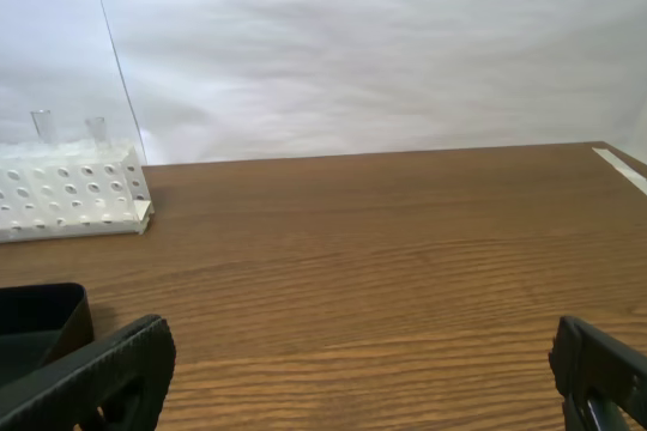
Is the rack at (56, 196) positioned to the left or right of the gripper in this frame? Answer: left
